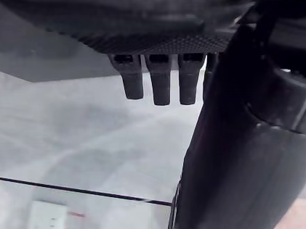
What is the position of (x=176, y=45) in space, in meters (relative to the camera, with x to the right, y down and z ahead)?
(0.008, -0.024, 0.077)

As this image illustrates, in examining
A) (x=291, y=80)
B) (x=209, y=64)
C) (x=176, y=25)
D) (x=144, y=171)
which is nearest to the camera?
(x=291, y=80)

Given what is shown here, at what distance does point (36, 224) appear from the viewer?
50.2 cm

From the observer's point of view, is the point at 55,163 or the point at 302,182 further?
the point at 55,163

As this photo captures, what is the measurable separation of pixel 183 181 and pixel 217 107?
2.9 cm

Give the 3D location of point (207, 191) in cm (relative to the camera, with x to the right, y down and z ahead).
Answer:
(1.5, 2.1, 5.9)

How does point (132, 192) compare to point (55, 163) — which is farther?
point (55, 163)

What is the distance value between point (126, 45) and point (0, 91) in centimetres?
70.5

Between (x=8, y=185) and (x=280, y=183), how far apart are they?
2.132 ft

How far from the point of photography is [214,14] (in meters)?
0.054

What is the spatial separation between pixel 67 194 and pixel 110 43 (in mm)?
465

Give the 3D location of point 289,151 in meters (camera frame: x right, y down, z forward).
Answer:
(0.031, 0.008, 0.045)

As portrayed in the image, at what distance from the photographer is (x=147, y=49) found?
0.084 metres

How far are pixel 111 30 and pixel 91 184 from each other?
429 millimetres

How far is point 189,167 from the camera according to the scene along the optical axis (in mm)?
65

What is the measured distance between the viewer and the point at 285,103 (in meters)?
0.041

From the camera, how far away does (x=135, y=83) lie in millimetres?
165

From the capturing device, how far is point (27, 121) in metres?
0.584

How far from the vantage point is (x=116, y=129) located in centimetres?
44.3

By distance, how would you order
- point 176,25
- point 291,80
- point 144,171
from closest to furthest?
point 291,80, point 176,25, point 144,171

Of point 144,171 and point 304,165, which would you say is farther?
point 144,171

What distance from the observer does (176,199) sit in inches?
3.09

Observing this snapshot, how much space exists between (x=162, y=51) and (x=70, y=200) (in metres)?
0.461
